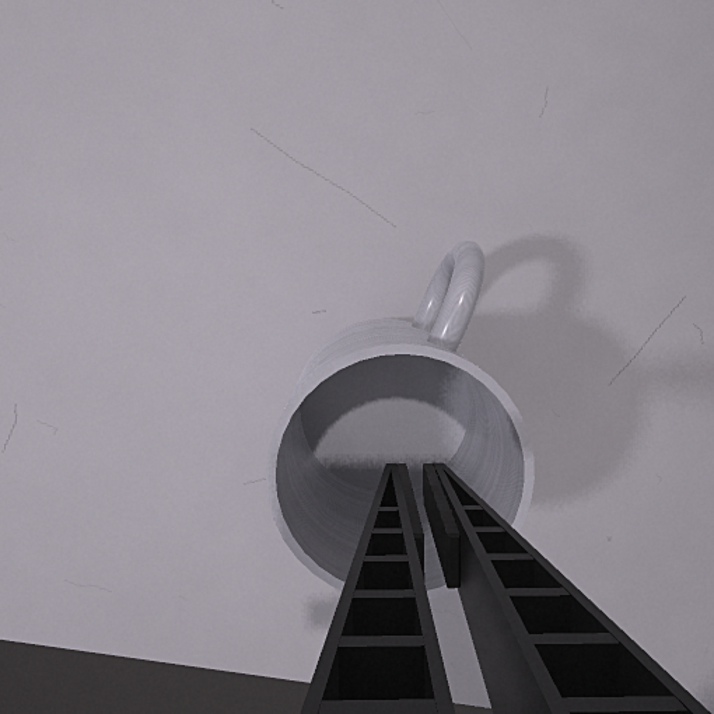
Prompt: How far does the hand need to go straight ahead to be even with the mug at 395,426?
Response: 106 millimeters or so.

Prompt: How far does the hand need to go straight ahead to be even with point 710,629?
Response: 114 millimeters or so.

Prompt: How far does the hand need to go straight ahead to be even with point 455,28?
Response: 107 millimeters or so.

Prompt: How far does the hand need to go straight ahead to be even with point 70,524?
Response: 109 millimeters or so.

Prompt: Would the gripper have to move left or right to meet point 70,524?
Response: Point 70,524? left.

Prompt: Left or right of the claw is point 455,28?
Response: Right, judging by the image.

